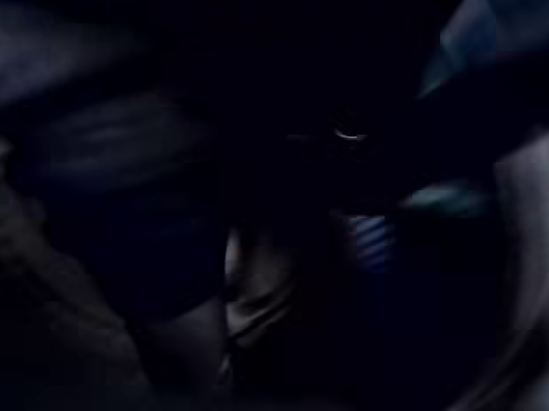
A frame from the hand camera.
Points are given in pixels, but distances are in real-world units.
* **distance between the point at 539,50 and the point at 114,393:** 0.225 m
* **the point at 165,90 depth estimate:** 0.093 m
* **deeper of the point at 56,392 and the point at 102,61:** The point at 56,392
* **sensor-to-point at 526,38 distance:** 0.098 m
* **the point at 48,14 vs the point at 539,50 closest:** The point at 48,14
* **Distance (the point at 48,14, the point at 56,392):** 0.170 m
